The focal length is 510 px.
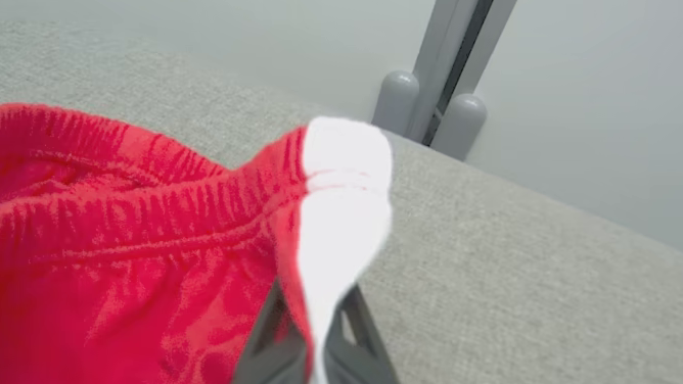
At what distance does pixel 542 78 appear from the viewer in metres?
0.479

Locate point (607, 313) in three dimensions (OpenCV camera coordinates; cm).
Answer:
(11.8, 5.4, 22.1)

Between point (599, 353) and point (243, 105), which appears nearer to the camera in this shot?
point (599, 353)

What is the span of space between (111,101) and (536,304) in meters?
0.227

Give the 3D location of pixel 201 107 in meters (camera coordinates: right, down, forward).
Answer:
(-0.075, -0.045, 0.270)

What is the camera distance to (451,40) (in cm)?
49.0

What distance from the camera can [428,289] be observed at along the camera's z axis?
0.666ft

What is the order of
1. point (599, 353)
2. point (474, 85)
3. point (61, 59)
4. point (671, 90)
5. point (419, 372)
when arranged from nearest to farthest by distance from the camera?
point (419, 372)
point (599, 353)
point (61, 59)
point (671, 90)
point (474, 85)

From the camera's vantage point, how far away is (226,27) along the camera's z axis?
0.567 meters

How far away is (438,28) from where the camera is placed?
19.18 inches

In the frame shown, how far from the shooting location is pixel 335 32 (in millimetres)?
524

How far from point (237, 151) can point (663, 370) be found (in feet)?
0.683

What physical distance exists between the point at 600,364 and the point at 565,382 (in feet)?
0.075

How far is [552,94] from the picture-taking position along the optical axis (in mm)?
484

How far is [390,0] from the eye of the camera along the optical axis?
486 mm

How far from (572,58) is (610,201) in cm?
16.1

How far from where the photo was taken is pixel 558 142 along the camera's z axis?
50.9cm

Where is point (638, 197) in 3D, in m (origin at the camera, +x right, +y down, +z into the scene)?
(0.295, 0.006, 0.511)

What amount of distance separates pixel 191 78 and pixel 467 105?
12.31 inches

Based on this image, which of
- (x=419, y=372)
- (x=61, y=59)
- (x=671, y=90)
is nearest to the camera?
(x=419, y=372)

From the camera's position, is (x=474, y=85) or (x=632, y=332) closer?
(x=632, y=332)

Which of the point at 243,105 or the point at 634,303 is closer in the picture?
the point at 634,303
